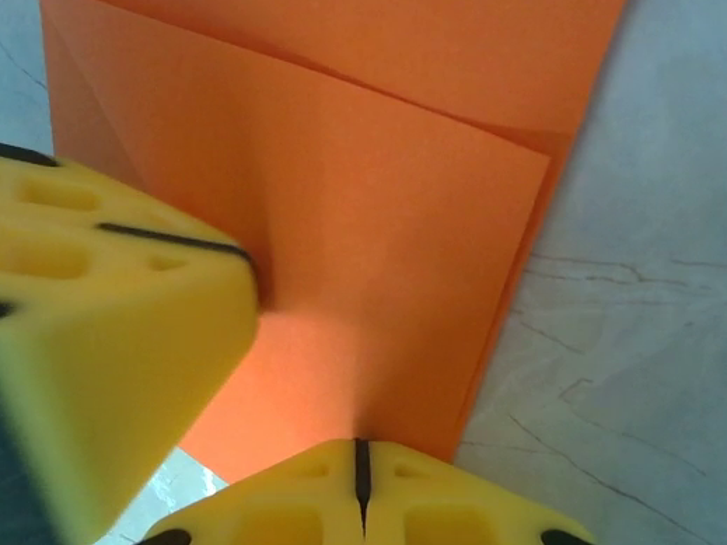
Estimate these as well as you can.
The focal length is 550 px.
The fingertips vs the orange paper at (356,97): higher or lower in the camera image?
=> In the camera image, the fingertips appear lower than the orange paper at (356,97).
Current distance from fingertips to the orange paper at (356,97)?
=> That's about 6.1 cm.
